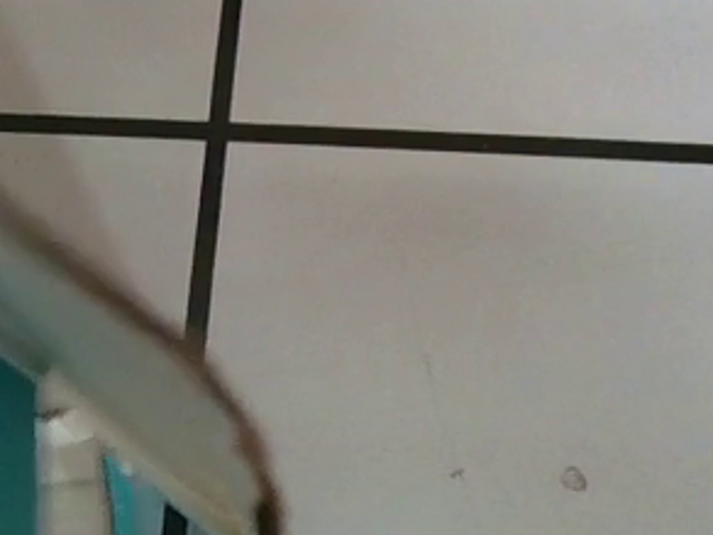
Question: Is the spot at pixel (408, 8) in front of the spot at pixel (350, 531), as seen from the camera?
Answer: No

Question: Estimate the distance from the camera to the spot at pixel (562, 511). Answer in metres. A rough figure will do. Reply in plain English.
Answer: Looks like 0.15m.

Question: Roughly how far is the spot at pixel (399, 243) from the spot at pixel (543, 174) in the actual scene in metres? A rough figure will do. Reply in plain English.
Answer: Close to 0.03m.

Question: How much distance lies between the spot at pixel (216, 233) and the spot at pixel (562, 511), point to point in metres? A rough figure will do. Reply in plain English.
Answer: Looks like 0.07m.

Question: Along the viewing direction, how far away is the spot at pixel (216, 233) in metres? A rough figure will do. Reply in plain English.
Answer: It's roughly 0.17m from the lens.

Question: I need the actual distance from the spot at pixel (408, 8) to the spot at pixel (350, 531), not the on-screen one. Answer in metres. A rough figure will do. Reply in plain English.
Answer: About 0.10m, straight-line.

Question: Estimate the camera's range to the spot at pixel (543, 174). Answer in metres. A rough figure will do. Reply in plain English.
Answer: Roughly 0.18m.

